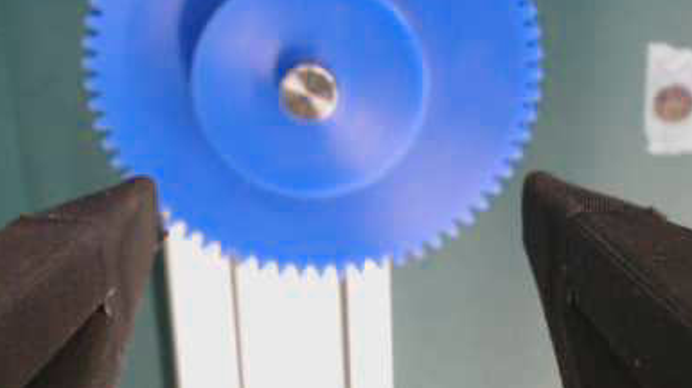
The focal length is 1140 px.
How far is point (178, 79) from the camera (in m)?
0.204
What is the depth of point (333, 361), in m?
0.329
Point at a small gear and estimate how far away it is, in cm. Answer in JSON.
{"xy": [315, 38], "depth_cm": 19.2}
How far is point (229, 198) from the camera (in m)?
0.210
